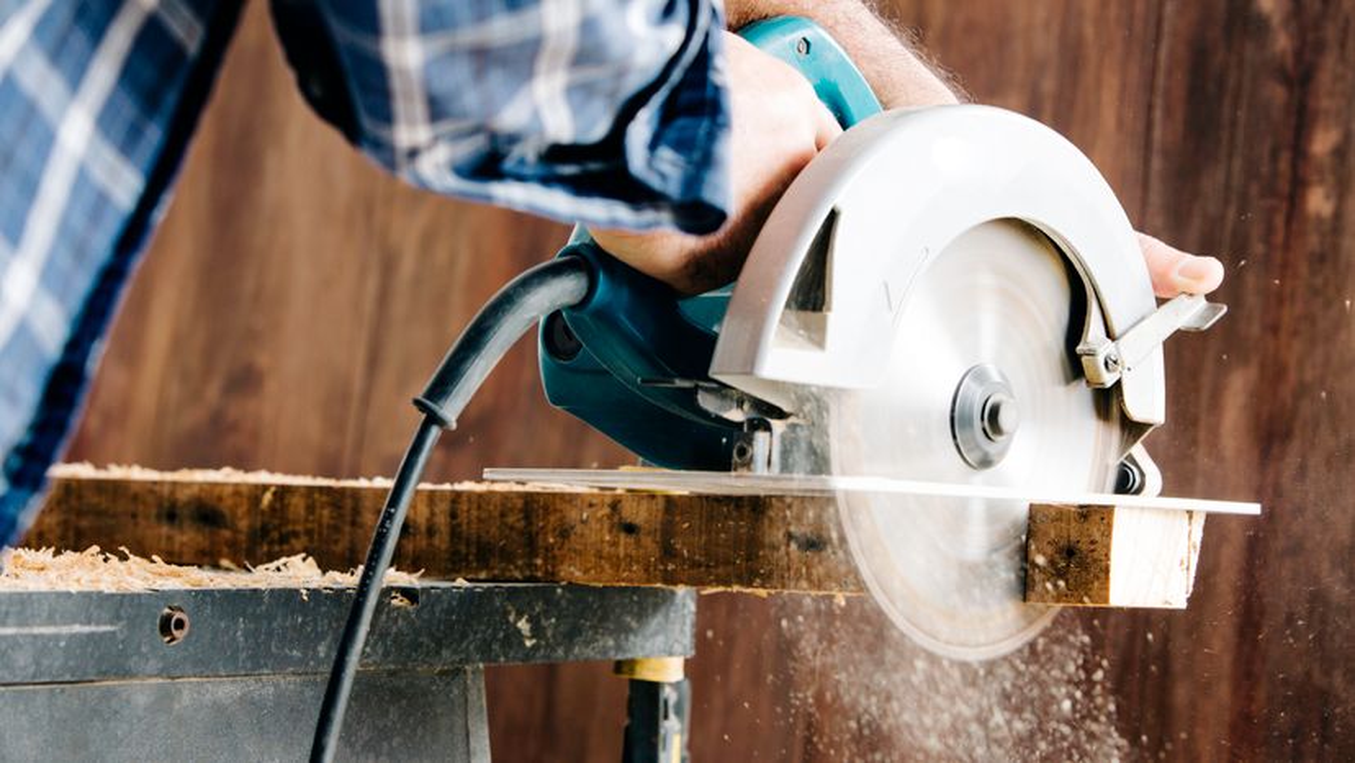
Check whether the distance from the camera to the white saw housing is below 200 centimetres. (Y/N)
Y

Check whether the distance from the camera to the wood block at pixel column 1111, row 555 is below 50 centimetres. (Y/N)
N

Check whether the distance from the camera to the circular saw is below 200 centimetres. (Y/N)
Y

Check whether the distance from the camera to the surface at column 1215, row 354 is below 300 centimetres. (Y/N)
Y

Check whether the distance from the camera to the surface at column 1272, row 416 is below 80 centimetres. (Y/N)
N

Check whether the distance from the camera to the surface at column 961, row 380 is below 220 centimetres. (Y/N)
Y

